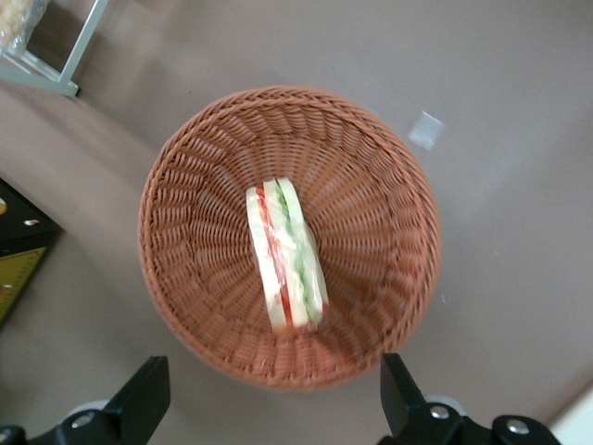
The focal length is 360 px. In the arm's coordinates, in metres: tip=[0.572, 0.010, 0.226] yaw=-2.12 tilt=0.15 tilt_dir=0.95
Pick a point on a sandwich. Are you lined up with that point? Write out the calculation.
Sandwich: pixel (284, 255)
Going straight down, the gripper lands at: (309, 263)
Offset right in the picture ~ -0.020 m
Offset up in the picture ~ 0.006 m
Picture right, in the arm's axes = (cos(yaw), sin(yaw)) = (cos(-2.12), sin(-2.12)) = (-0.522, -0.853)
Picture up, in the arm's axes = (-sin(yaw), cos(yaw)) = (0.853, -0.522)
Move = offset right * picture right + offset up * picture up = -0.020 * (-0.522, -0.853) + 0.006 * (0.853, -0.522) = (0.016, 0.014) m
Goal = tip + move = (0.572, 0.010) + (0.016, 0.014) = (0.588, 0.024) m
Length of the move = sqrt(0.016**2 + 0.014**2) = 0.021 m
Lined up (within 0.02 m)? 0.021 >= 0.02, so no
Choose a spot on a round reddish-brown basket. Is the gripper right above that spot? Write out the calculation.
Round reddish-brown basket: pixel (372, 185)
Going straight down, the gripper lands at: (309, 263)
Offset right in the picture ~ 0.056 m
Offset up in the picture ~ 0.061 m
Picture right, in the arm's axes = (cos(yaw), sin(yaw)) = (cos(-2.12), sin(-2.12)) = (-0.522, -0.853)
Picture up, in the arm's axes = (-sin(yaw), cos(yaw)) = (0.853, -0.522)
Move = offset right * picture right + offset up * picture up = 0.056 * (-0.522, -0.853) + 0.061 * (0.853, -0.522) = (0.023, -0.080) m
Goal = tip + move = (0.572, 0.010) + (0.023, -0.080) = (0.595, -0.070) m
Length of the move = sqrt(0.023**2 + (-0.080)**2) = 0.083 m
Lined up (within 0.02 m)? 0.083 >= 0.02, so no
